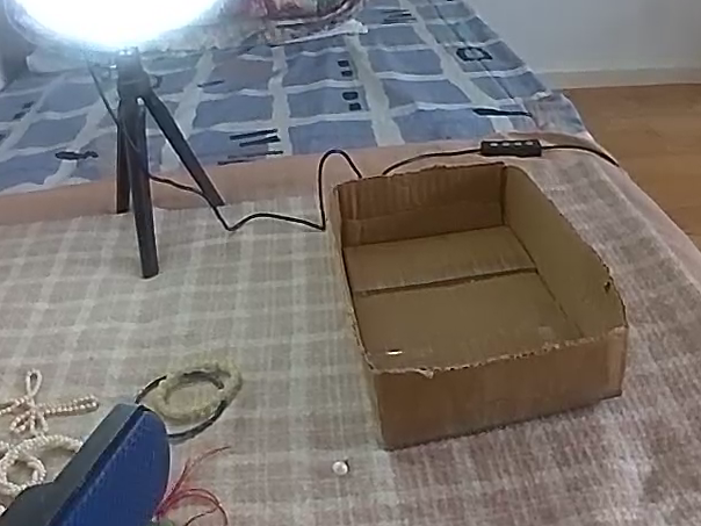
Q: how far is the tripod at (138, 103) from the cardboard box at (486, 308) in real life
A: About 14.3 inches.
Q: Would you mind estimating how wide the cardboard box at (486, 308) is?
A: About 7.5 inches.
